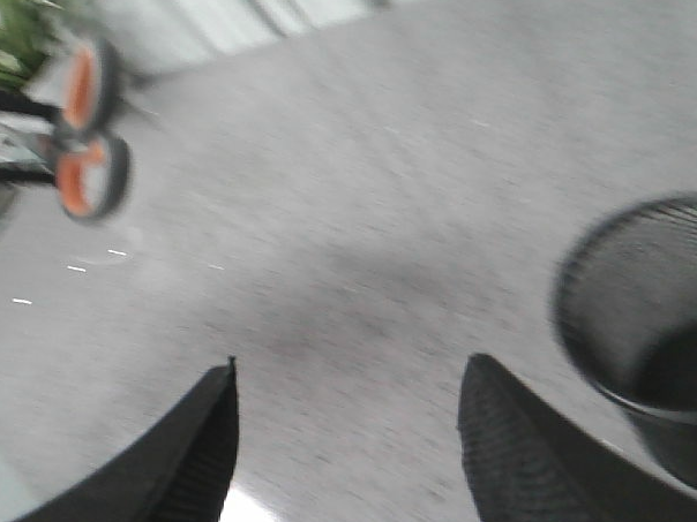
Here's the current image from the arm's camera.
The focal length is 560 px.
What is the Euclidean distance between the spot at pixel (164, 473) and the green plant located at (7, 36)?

102.2cm.

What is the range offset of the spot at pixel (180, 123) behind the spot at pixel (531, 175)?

44.9cm.

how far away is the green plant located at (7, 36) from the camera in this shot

88.0cm.

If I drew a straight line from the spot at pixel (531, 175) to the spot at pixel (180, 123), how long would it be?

60.6cm.

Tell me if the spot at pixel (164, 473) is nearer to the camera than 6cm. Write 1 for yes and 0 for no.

0

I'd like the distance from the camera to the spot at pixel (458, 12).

57.2cm.

